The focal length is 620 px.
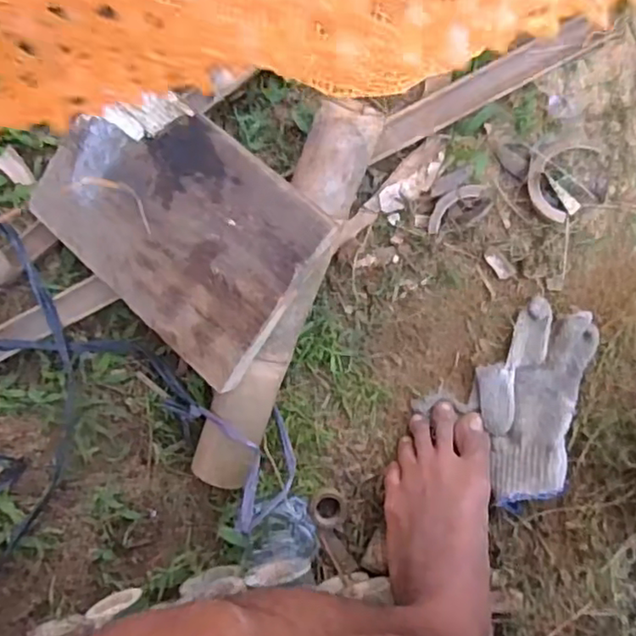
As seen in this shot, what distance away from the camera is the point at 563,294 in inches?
23.16

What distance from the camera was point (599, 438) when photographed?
22.65 inches

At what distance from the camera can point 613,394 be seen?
0.58 meters

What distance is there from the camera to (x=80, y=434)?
26.33 inches

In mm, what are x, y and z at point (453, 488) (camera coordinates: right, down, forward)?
(118, 149, 541)

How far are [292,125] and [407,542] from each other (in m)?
0.41

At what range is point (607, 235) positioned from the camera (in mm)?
577

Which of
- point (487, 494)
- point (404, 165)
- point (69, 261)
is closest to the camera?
point (487, 494)

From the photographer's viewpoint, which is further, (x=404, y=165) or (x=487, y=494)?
(x=404, y=165)

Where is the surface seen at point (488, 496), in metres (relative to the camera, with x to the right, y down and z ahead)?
(0.150, 0.158, 0.548)

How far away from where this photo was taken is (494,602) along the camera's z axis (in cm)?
59.2

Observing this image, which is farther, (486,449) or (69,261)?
(69,261)

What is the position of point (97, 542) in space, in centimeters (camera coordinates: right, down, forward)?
(-24.0, 24.4, 67.4)

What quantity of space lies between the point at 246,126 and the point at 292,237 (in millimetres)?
181

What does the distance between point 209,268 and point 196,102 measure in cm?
20.7

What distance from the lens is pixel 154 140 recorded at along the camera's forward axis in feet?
1.86

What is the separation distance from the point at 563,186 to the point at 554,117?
0.07 metres

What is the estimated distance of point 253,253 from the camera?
1.738ft

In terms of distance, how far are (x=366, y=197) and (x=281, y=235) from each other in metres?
0.14

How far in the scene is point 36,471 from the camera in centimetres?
69.1

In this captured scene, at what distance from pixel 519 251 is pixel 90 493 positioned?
51.6cm

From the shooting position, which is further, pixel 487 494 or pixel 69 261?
pixel 69 261

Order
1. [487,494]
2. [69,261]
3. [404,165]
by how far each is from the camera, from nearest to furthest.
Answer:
[487,494] → [404,165] → [69,261]
